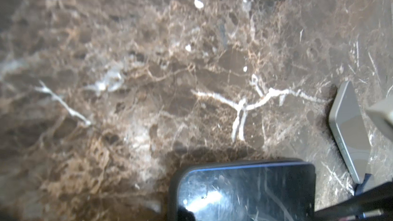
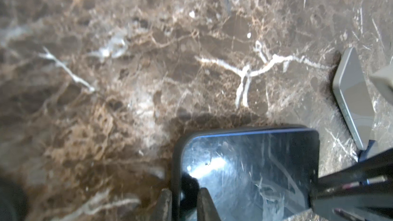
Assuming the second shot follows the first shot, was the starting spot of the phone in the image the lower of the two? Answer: yes
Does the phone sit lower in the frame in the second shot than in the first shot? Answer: no
